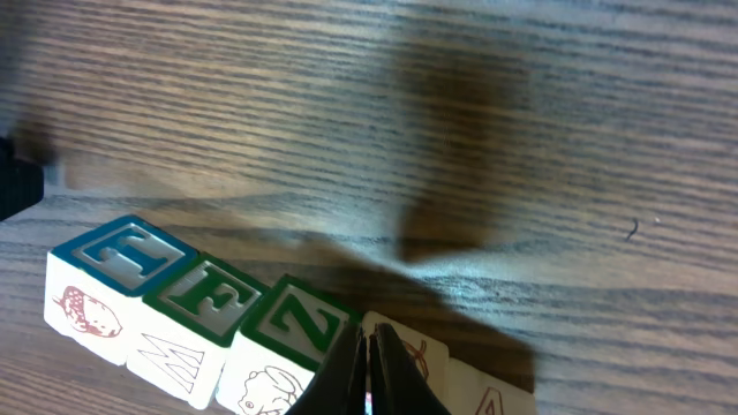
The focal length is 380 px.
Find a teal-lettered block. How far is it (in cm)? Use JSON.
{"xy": [193, 311], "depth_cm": 10.8}
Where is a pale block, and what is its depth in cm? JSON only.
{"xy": [480, 395], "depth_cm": 11.3}
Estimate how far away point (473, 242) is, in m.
0.106
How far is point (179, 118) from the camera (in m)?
0.114
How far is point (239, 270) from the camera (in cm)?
12.9
